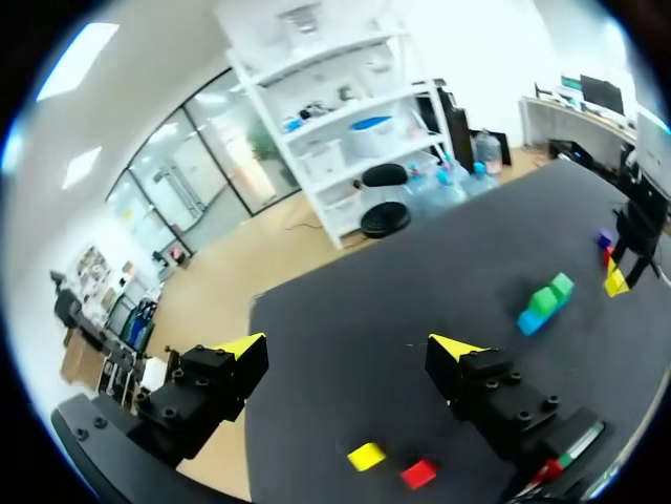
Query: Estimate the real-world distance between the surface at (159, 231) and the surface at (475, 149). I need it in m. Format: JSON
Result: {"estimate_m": 4.74}
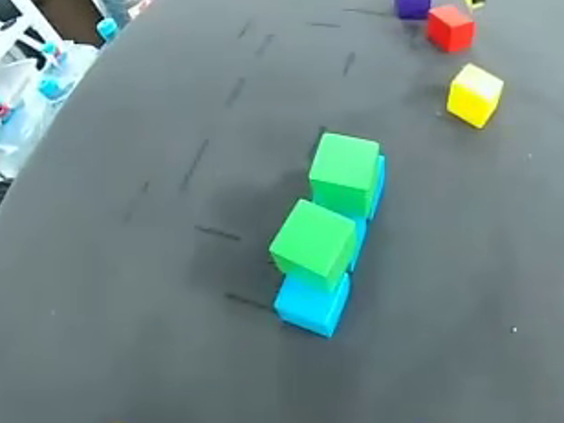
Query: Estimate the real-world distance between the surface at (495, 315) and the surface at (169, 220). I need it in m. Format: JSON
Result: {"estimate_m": 0.22}
